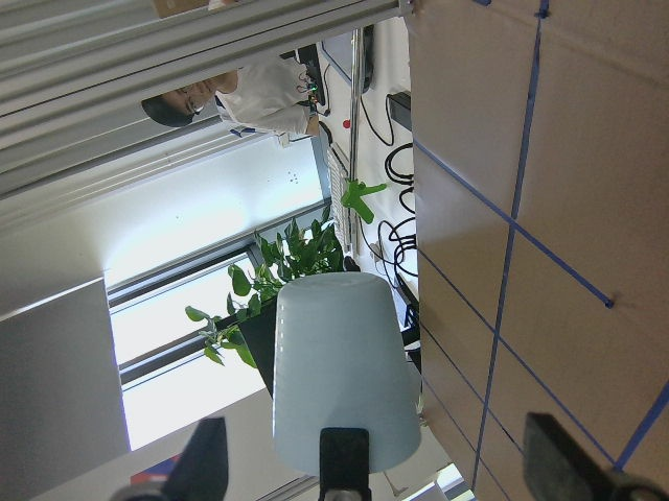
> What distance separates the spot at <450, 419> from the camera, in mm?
Looks like 1199 millimeters.
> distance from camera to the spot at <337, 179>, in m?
1.427 meters from the camera.
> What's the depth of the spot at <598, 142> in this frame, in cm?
Roughly 43.9 centimeters from the viewpoint.
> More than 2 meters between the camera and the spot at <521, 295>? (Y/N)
N
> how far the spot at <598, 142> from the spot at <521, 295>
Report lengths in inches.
That's roughly 11.0 inches.
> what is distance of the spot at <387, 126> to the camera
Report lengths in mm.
The depth is 1027 millimeters.
